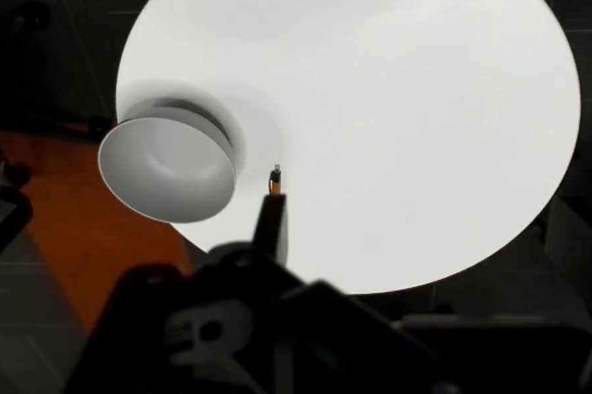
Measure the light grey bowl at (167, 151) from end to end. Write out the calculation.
Actual size ≈ 16.6 cm
Opposite edges: (98, 165), (233, 165)
Size in the image = 233 − 98 = 135 px
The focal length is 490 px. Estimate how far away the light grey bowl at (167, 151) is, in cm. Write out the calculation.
Distance from the camera = focal length × actual size ÷ size in the image = 490 × 16.6 ÷ 135 = 60.3 cm
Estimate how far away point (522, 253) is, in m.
1.804
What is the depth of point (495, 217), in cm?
72.7
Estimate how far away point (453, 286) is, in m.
1.929
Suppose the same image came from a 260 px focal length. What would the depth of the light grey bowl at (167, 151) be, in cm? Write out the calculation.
Distance from the camera = focal length × actual size ÷ size in the image = 260 × 16.6 ÷ 135 = 32.0 cm
